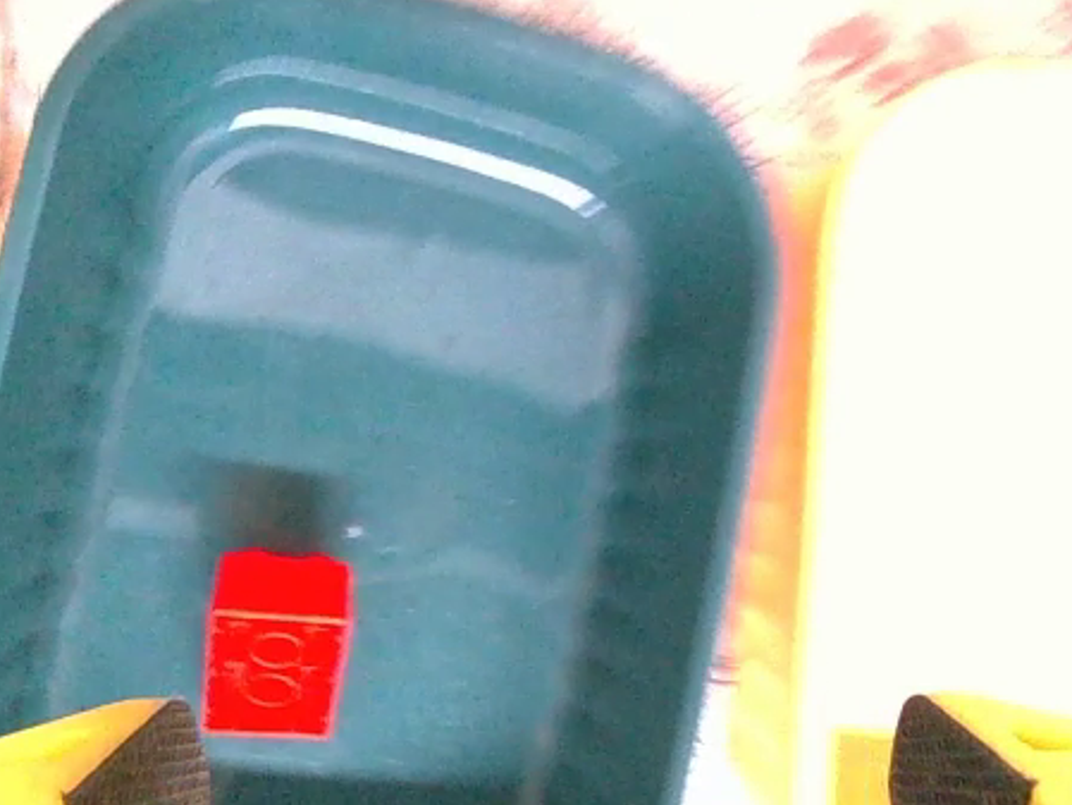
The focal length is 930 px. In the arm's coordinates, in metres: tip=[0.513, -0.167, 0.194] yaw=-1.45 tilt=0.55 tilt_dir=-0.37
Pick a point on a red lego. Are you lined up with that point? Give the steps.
Red lego: pixel (278, 643)
Going straight down, the gripper lands at: (373, 546)
Offset right in the image ≈ -0.026 m
Offset up in the image ≈ -0.020 m
Image right, in the arm's axes = (cos(yaw), sin(yaw)) = (cos(-1.45), sin(-1.45)) = (0.121, -0.993)
Image up, in the arm's axes = (-sin(yaw), cos(yaw)) = (0.993, 0.121)
Move = offset right × image right + offset up × image up = -0.026 × (0.121, -0.993) + (-0.020) × (0.993, 0.121) = (-0.023, 0.023) m
Target = tip + move = (0.513, -0.167) + (-0.023, 0.023) = (0.490, -0.144) m
Distance to move = √((-0.023)² + 0.023²) = 0.033 m
Lined up (within 0.02 m)? 0.033 ≥ 0.02, so no
